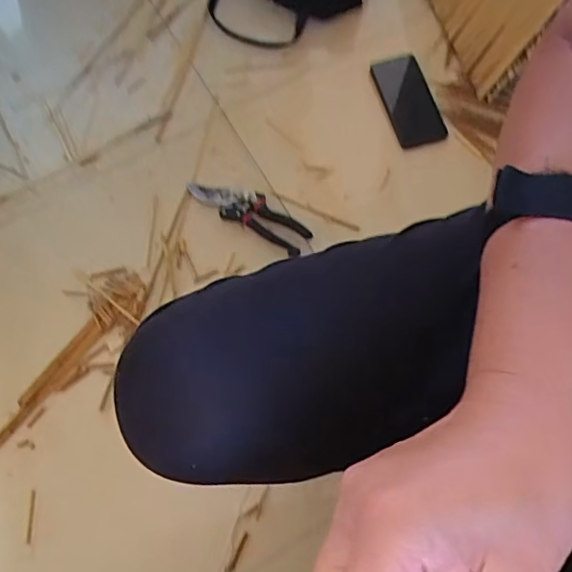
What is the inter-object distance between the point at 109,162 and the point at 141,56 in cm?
18.9

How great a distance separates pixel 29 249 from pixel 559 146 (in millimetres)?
778

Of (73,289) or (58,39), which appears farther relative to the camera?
(58,39)

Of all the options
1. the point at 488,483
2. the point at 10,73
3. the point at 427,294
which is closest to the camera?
the point at 488,483

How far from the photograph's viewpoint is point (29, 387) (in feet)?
2.371

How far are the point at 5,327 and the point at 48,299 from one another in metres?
0.069

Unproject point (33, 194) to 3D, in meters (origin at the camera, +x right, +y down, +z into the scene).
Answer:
(-0.389, -0.141, 0.830)

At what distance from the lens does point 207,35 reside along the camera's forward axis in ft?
2.933

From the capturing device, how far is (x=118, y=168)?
0.846 m

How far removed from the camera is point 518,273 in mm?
235

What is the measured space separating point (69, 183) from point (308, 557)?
634 mm

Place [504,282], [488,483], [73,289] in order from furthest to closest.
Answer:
[73,289], [504,282], [488,483]

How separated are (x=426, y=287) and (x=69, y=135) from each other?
0.686 m

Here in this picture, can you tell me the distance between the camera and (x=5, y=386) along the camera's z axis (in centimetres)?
74.5

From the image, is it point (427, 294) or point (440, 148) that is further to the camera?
point (440, 148)

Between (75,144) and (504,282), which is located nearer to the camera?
(504,282)

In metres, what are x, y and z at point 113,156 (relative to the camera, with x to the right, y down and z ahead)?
(-0.268, -0.201, 0.838)

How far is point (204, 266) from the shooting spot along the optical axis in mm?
793

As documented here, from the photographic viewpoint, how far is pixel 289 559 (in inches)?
26.96

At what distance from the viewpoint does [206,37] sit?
0.895m

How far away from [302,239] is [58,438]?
0.426 meters

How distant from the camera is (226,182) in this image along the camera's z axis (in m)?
0.845

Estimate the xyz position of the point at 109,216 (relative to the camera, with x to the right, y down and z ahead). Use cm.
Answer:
(-27.0, -10.7, 82.6)
